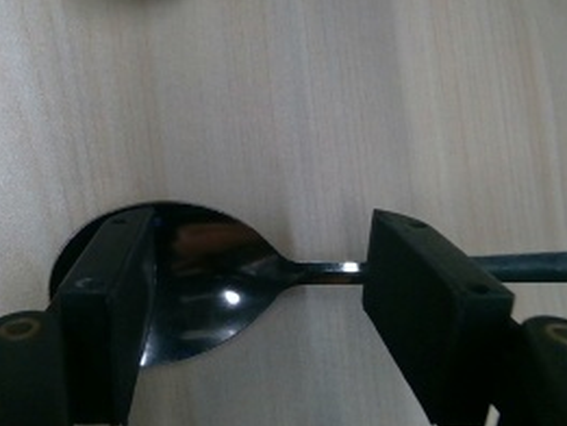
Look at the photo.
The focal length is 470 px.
### From the camera's point of view, which is nearer: point 181,274 or point 316,105?
point 181,274

### Going by depth from the camera, is point 305,344 the nearer one relative to point 528,40? (yes/no)
yes

### Give the depth of the spoon bowl seen at 211,283 relative to the camera. I need it in metres. Number only.
0.108

